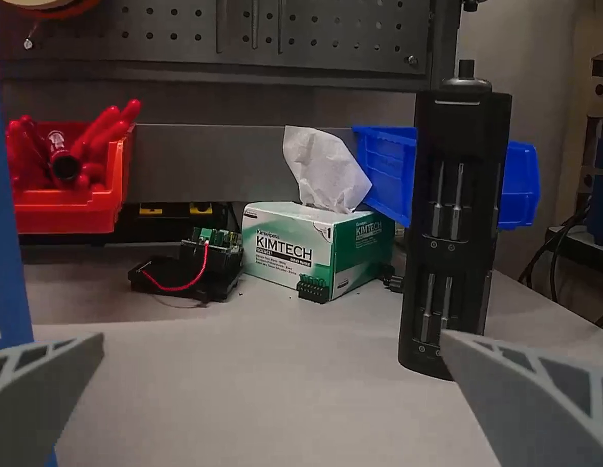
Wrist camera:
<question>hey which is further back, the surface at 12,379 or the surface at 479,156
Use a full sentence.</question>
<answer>Looking at the surface at 12,379 and the surface at 479,156, the one further back is the surface at 479,156.</answer>
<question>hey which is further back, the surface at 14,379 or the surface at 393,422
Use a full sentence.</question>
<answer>Looking at the surface at 14,379 and the surface at 393,422, the one further back is the surface at 393,422.</answer>
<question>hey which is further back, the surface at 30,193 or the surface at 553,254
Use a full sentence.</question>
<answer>Looking at the surface at 30,193 and the surface at 553,254, the one further back is the surface at 553,254.</answer>
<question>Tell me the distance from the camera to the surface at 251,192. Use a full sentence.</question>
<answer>The distance between the lens and the surface at 251,192 is 21.1 inches.</answer>
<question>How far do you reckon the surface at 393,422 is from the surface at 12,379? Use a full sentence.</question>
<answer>The vector from the surface at 393,422 to the surface at 12,379 has a length of 10.4 inches.</answer>
